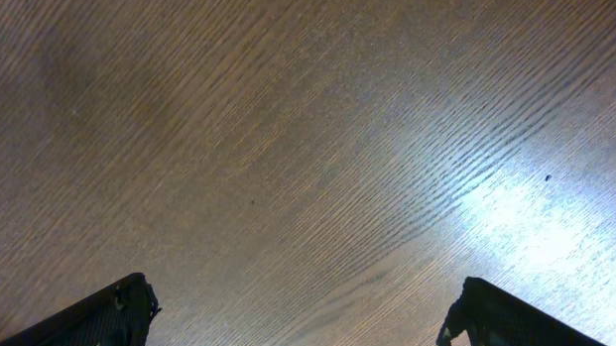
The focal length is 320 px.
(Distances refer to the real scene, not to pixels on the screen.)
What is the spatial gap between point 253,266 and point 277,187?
63mm

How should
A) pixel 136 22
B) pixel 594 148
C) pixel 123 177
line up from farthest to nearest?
pixel 594 148
pixel 123 177
pixel 136 22

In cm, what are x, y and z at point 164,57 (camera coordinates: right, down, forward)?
(-8.9, -7.1, 19.7)

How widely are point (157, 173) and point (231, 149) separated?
0.174 feet

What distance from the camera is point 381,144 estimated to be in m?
0.22

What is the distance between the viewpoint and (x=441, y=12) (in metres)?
0.20

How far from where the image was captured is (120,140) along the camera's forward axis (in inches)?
8.14

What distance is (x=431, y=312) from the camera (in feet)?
0.85

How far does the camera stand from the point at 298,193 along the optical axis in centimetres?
22.5

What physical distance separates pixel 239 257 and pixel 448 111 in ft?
0.59

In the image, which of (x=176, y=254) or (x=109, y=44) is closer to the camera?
(x=109, y=44)

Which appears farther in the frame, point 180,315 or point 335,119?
point 180,315

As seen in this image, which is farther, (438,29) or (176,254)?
(176,254)

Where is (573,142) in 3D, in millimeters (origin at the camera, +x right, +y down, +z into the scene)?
(192, -22, 233)

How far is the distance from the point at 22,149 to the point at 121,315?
19.2 centimetres

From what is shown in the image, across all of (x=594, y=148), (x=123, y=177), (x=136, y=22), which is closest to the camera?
(x=136, y=22)

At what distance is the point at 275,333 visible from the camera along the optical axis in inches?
9.95

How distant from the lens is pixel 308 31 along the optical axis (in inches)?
7.87

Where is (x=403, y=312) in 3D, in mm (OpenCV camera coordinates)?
(76, 112, 257)

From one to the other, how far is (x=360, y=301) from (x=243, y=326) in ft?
0.31

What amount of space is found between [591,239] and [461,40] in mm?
192

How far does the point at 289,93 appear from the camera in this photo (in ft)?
0.68

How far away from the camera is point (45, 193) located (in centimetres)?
21.2
